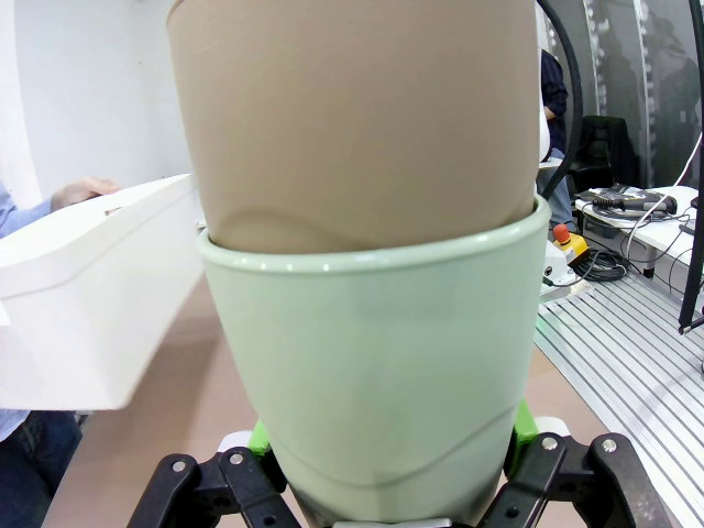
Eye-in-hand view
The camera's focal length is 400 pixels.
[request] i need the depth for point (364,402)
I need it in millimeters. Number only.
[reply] 70
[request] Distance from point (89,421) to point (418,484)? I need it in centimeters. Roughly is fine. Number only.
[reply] 55
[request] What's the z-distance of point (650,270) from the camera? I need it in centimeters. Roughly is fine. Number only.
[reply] 79
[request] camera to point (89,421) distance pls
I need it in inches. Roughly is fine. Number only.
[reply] 17
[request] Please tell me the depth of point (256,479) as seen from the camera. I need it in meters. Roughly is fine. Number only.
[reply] 0.09
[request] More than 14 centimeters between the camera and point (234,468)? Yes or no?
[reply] no
